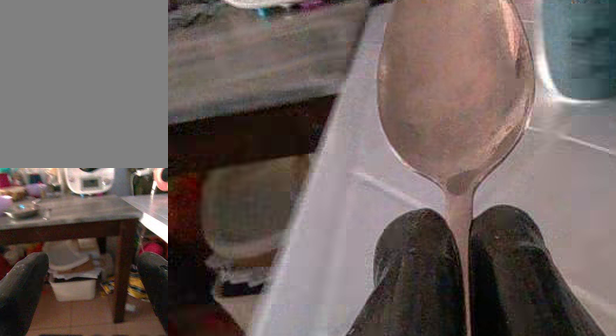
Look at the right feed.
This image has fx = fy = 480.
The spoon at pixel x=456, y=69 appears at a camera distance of 123 mm.
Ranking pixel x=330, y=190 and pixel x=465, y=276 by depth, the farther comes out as pixel x=330, y=190.
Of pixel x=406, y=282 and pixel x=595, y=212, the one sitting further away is pixel x=595, y=212.
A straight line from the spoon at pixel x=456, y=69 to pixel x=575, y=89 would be 216 mm long.
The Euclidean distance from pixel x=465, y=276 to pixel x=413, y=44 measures 66 mm.
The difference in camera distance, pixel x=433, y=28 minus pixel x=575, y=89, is -184 mm.
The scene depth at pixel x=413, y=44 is 128 mm.
